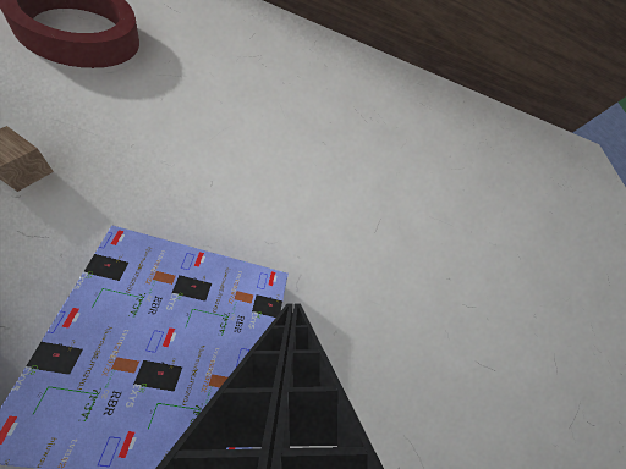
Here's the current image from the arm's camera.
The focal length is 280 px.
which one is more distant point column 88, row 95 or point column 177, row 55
point column 177, row 55

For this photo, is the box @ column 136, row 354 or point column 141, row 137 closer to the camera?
the box @ column 136, row 354

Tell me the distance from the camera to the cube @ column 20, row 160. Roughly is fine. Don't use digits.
nineteen centimetres

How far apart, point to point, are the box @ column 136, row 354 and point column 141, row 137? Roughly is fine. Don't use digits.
nineteen centimetres

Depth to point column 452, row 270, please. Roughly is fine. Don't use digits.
thirty-one centimetres

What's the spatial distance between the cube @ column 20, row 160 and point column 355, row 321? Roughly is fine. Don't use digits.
twenty-seven centimetres

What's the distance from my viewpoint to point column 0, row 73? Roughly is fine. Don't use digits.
twenty-four centimetres

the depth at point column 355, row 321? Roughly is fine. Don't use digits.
twenty-four centimetres

